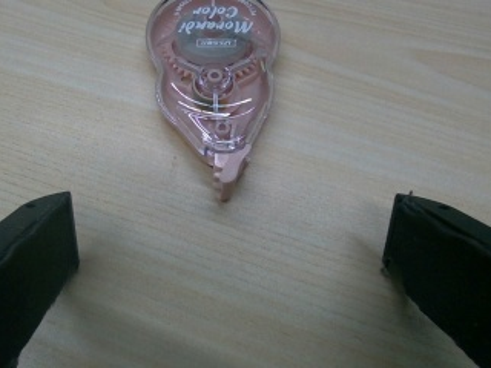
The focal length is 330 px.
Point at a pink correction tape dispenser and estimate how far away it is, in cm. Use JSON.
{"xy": [214, 37], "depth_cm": 12.3}
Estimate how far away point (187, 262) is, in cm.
10.0
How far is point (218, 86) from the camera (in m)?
0.116
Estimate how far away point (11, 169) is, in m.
0.115
